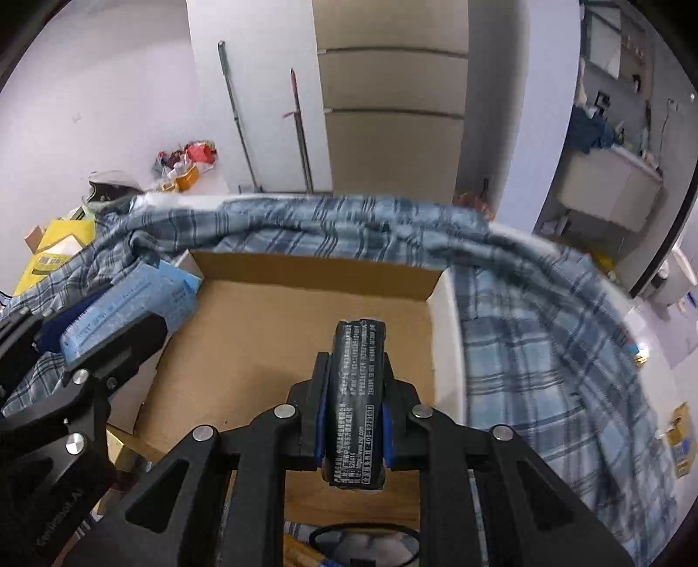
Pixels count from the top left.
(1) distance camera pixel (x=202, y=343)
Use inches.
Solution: 8.2 in
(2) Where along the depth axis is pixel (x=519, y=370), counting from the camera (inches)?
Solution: 7.1 in
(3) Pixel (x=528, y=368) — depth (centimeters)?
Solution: 17.9 cm
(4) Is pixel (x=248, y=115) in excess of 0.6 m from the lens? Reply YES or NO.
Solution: YES
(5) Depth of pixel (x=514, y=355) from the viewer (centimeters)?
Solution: 18.8 cm
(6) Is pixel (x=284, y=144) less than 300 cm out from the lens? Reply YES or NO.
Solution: YES
